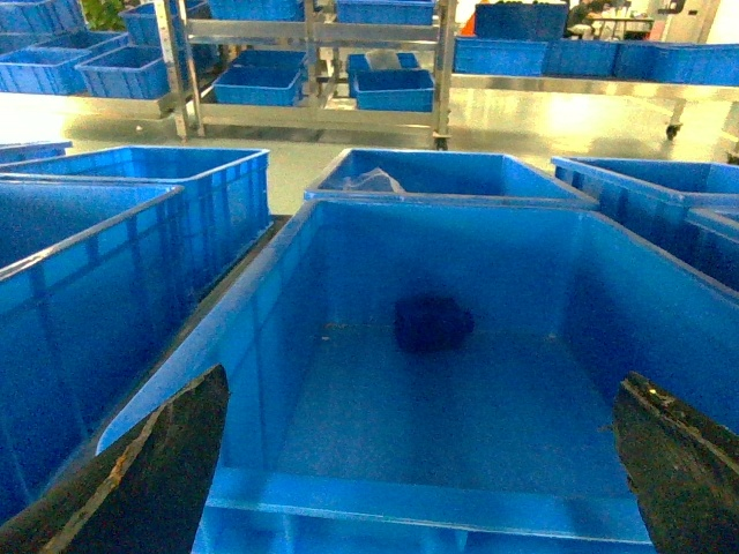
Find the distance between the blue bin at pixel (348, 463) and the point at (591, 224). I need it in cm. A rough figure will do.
35 cm
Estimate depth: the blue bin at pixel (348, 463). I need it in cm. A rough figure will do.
37 cm
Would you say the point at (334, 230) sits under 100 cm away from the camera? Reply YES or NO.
YES
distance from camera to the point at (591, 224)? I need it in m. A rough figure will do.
0.49 m
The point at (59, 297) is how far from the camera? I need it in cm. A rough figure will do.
35 cm
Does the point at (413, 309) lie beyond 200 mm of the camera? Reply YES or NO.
YES
